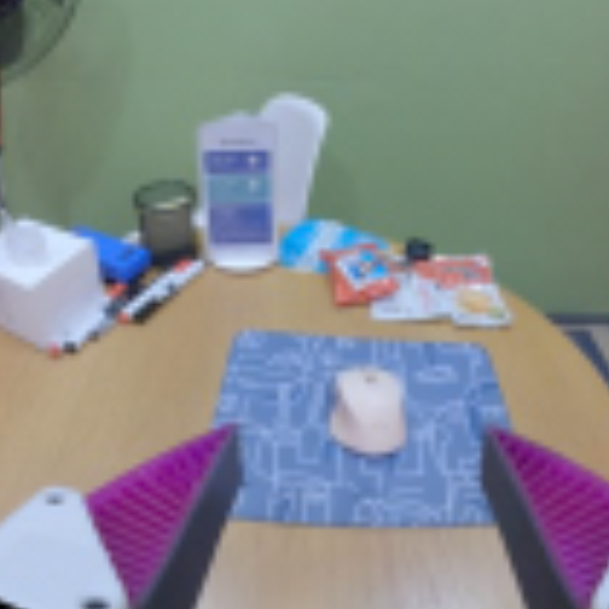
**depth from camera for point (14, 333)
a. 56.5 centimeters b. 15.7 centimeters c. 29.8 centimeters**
a.

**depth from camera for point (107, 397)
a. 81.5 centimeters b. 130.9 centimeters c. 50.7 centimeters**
c.

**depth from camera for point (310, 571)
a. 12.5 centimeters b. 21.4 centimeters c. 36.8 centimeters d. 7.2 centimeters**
c.

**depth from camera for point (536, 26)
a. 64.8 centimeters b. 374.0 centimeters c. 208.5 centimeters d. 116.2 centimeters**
d.

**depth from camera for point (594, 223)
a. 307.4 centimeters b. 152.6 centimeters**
b.

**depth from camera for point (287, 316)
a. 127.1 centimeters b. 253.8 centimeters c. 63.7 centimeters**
c.

